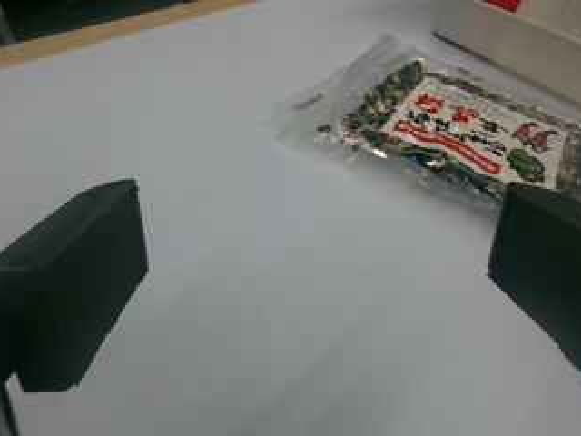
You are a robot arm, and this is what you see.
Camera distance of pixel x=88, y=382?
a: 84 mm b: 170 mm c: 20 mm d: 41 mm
b
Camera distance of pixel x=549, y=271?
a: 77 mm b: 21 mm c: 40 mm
a
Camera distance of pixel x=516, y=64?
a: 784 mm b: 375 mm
b
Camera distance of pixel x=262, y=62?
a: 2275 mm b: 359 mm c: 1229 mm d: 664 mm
b
